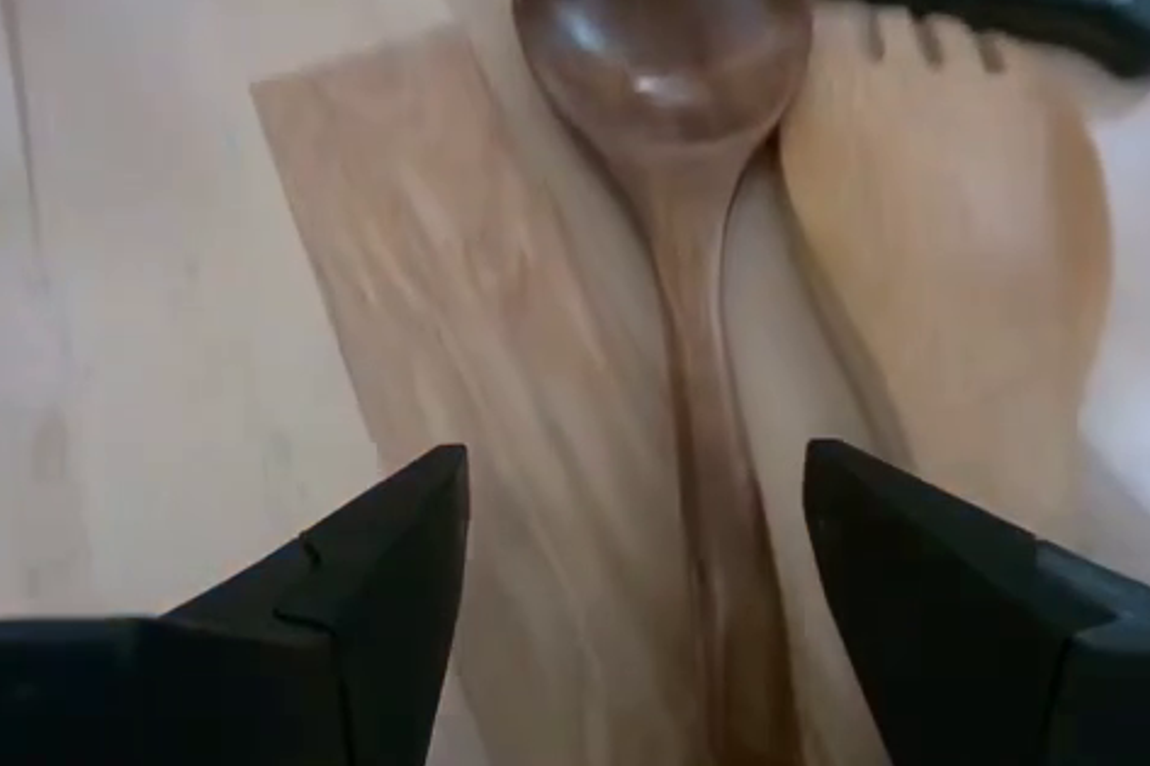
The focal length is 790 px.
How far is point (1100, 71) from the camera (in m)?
0.17
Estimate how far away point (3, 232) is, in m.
0.14
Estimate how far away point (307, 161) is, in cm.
15.5
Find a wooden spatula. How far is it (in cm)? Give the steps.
Position in the image: (942, 164)
Edge pixels: (801, 246), (1106, 293)
Apparent size = √((1106 - 801)² + (293 - 246)²) = 309 px
Physical size ≈ 5.7 cm
Distance from the camera = focal length · physical size / apparent size = 790 · 5.7 / 309 = 14.6 cm
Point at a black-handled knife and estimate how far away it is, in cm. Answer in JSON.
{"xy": [1092, 8], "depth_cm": 16.7}
